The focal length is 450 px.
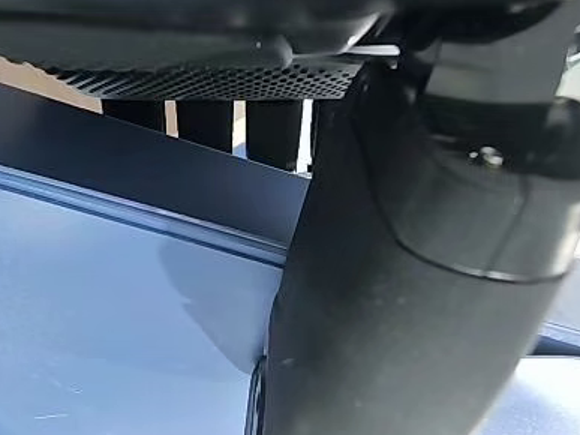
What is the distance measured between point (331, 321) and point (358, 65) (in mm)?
42

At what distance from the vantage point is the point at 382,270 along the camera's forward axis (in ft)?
0.211

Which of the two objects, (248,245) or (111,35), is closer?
(111,35)

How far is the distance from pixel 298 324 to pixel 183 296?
3.0cm

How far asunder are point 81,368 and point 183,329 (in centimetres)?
3.1

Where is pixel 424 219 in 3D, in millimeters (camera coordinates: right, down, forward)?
(16, 0, 57)

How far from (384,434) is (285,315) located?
27 mm

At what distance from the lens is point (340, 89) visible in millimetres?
87

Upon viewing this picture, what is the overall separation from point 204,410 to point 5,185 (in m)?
0.079

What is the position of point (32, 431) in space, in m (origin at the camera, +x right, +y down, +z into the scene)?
(-0.074, 0.061, 0.129)

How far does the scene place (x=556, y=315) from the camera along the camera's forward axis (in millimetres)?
118

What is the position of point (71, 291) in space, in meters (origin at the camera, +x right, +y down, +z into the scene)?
(-0.047, 0.016, 0.096)

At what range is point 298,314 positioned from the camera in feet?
0.262

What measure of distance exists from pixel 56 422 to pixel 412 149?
0.412 ft

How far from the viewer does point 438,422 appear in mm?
85

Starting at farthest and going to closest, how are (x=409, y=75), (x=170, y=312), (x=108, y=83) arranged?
(x=170, y=312) → (x=108, y=83) → (x=409, y=75)

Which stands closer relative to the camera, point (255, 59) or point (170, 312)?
point (255, 59)

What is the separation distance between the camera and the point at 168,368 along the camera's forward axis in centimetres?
11.3

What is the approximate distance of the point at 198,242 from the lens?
8.8 centimetres

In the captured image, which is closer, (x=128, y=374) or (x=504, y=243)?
(x=504, y=243)

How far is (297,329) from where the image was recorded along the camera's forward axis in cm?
8.1

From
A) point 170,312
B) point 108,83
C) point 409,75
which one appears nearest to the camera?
point 409,75

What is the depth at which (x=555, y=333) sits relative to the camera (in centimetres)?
11.7
